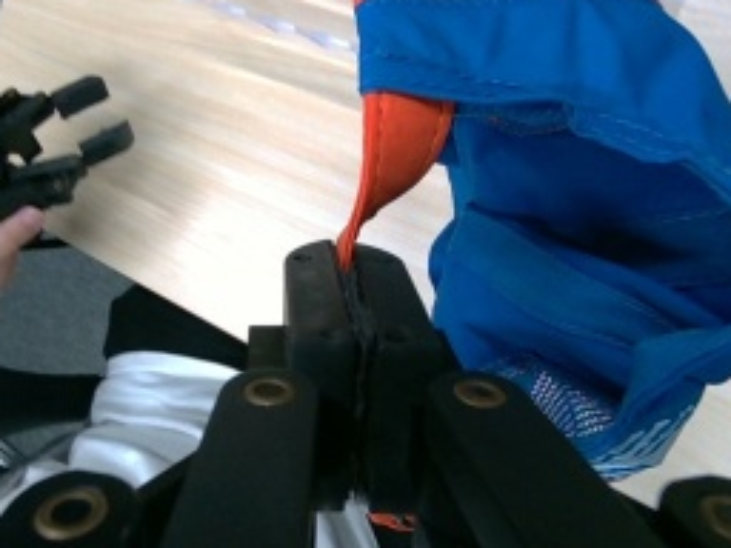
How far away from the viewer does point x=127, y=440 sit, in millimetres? Roughly 513 mm.
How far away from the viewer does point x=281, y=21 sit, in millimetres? Roughly 431 mm.
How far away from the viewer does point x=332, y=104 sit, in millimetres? Roughly 431 mm.
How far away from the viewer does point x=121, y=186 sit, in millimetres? Roughly 499 mm.
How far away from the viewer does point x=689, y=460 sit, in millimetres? Roughly 379 mm.
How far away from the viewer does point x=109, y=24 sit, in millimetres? Roughly 489 mm.
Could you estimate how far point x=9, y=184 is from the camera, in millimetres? Roughly 387 mm.
